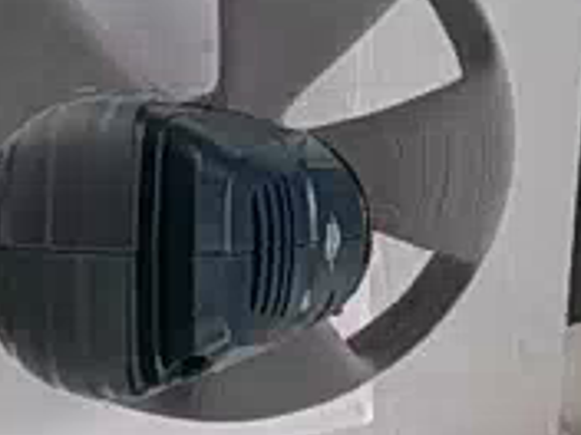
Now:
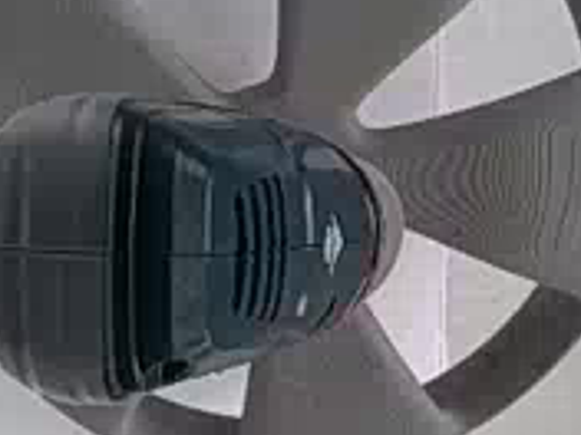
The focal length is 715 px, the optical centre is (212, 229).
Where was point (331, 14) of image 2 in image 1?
[263, 40]
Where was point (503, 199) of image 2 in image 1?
[401, 183]
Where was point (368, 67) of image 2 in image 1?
[293, 81]
